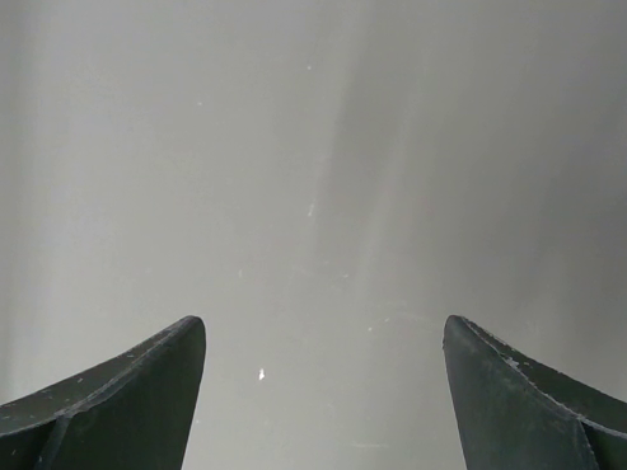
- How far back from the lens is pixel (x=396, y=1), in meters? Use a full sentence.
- Pixel (x=396, y=1) lies at roughly 0.217 meters from the camera.
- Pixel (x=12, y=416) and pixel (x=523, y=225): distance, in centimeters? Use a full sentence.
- In the real scene, pixel (x=12, y=416) and pixel (x=523, y=225) are separated by 17.9 centimeters, point to point.
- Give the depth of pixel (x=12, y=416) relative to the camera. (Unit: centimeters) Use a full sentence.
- Relative to the camera, pixel (x=12, y=416) sits at a depth of 7.8 centimeters.
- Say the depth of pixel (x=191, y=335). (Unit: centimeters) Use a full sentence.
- The depth of pixel (x=191, y=335) is 13.3 centimeters.
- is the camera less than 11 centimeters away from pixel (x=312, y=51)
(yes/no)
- no
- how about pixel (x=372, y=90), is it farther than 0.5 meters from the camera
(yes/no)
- no
